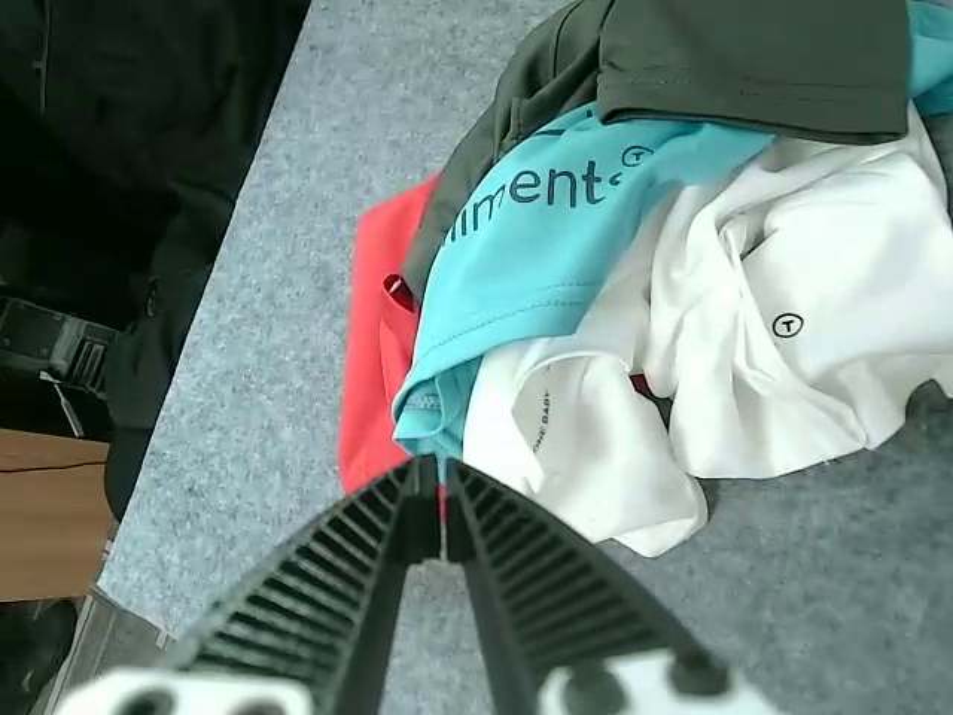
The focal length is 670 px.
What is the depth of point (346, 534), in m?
0.106
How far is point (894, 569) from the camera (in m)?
0.254
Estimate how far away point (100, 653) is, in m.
1.306
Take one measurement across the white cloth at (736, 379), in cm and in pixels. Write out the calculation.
Actual span ~ 12.0 cm
Edge pixels: (653, 212), (783, 473)
Span in pixels = sqrt((783 - 653)**2 + (473 - 212)**2) = 292 px
